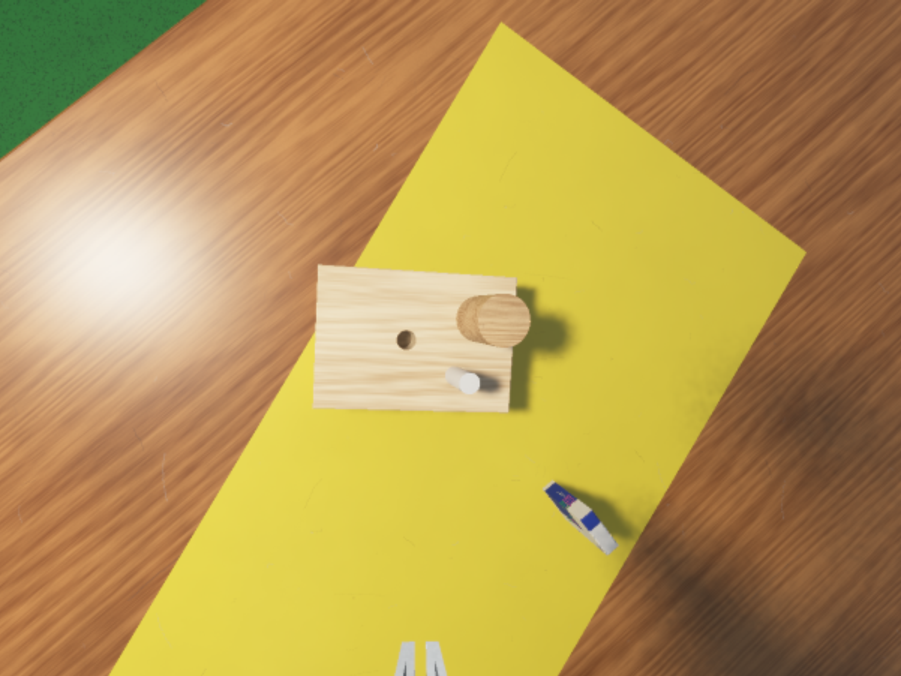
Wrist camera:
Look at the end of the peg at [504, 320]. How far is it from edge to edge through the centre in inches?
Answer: 1.0
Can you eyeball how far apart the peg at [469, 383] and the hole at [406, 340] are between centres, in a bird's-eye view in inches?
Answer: 1.3
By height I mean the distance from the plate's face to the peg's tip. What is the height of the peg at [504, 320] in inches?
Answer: 1.9
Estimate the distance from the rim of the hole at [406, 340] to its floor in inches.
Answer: 0.7
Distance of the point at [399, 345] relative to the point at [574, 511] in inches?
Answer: 5.6
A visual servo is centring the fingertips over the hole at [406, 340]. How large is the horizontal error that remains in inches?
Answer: 2.4
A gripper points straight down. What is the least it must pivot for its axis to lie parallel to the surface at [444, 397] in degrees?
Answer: 90
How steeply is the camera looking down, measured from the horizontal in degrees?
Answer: 78
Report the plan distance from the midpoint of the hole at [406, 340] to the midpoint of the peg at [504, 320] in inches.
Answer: 1.7
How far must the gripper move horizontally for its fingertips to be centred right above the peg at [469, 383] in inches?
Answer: 2.5
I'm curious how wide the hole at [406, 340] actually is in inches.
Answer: 0.4
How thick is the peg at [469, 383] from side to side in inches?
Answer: 0.4
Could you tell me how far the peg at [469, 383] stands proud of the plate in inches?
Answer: 1.4
